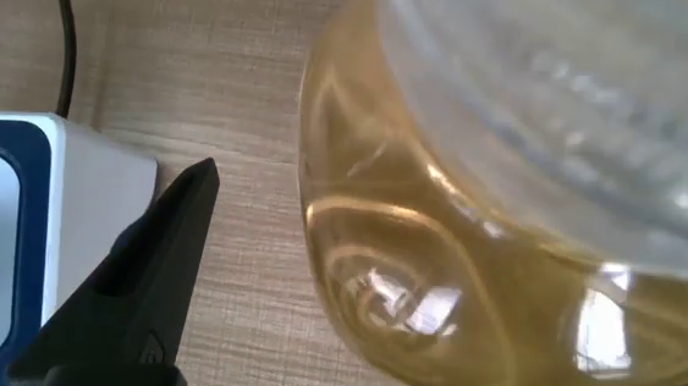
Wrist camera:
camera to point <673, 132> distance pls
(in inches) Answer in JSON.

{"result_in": 7.6}

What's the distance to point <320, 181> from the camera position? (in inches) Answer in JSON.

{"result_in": 7.4}

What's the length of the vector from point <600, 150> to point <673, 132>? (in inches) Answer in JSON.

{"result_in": 1.5}

